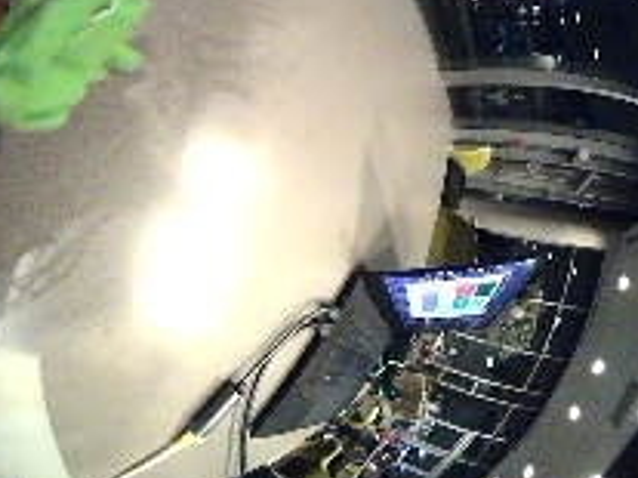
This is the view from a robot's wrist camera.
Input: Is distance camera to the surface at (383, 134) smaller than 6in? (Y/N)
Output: N.
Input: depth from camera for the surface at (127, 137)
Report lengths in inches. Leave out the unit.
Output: 3.3
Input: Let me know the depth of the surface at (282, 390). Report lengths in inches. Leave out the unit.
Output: 10.1
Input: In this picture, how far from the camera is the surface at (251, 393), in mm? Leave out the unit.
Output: 204
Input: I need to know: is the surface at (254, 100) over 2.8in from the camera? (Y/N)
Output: Y.
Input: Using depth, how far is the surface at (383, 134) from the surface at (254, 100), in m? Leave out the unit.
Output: 0.219
